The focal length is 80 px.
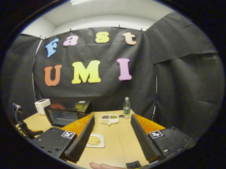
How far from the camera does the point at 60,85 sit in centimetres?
74.9

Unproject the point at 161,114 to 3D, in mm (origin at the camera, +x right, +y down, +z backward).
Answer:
(604, 414, -709)

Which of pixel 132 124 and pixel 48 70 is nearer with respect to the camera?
pixel 132 124

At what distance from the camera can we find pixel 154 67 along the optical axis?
34.32 inches

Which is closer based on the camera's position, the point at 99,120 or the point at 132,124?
the point at 132,124

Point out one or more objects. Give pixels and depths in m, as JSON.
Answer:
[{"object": "divided white dish", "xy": [108, 119], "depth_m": 0.580}, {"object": "bun", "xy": [93, 140], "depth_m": 0.298}, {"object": "bottle", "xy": [126, 108], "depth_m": 0.571}, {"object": "oven", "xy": [67, 113], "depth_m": 0.563}]

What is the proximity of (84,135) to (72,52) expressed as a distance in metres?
1.026

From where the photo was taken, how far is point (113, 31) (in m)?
0.865

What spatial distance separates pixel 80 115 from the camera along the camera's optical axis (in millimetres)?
380

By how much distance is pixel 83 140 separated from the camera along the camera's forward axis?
0.223 ft

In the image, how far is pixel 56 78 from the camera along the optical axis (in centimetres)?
73.9

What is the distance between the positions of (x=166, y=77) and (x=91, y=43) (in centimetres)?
102.5

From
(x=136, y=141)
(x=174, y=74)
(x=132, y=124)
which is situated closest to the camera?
(x=132, y=124)

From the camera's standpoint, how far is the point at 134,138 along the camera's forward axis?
327mm

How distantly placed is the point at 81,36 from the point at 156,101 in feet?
4.787

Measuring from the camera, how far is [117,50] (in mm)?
849

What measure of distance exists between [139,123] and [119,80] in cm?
75.4

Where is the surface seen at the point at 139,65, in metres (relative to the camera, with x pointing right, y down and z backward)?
(0.334, -0.266, -0.878)
